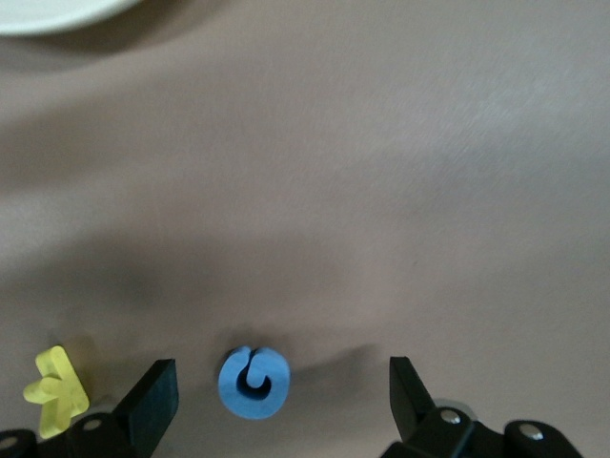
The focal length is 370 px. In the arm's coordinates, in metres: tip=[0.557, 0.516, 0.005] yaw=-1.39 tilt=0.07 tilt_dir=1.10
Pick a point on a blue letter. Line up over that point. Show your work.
Blue letter: at (254, 383)
Spot straight below the gripper: (283, 364)
Gap right in the image ≈ -0.012 m
Gap up in the image ≈ -0.007 m
Image right, in the arm's axes = (cos(yaw), sin(yaw)) = (cos(-1.39), sin(-1.39)) = (0.180, -0.984)
Image up, in the arm's axes = (-sin(yaw), cos(yaw)) = (0.984, 0.180)
Move = gap right * image right + gap up * image up = -0.012 * (0.180, -0.984) + (-0.007) * (0.984, 0.180) = (-0.009, 0.011) m
Goal = tip + move = (0.557, 0.516) + (-0.009, 0.011) = (0.548, 0.527) m
Length of the move = sqrt((-0.009)^2 + 0.011^2) = 0.014 m
Lined up to begin with (within 0.02 m)? 0.014 < 0.02, so yes
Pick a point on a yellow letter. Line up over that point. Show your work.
Yellow letter: at (59, 390)
Spot straight below the gripper: (283, 364)
Gap right in the image ≈ -0.098 m
Gap up in the image ≈ -0.009 m
Image right, in the arm's axes = (cos(yaw), sin(yaw)) = (cos(-1.39), sin(-1.39)) = (0.180, -0.984)
Image up, in the arm's axes = (-sin(yaw), cos(yaw)) = (0.984, 0.180)
Move = gap right * image right + gap up * image up = -0.098 * (0.180, -0.984) + (-0.009) * (0.984, 0.180) = (-0.026, 0.095) m
Goal = tip + move = (0.557, 0.516) + (-0.026, 0.095) = (0.531, 0.611) m
Length of the move = sqrt((-0.026)^2 + 0.095^2) = 0.098 m
Lined up to begin with (within 0.02 m)? 0.098 >= 0.02, so no
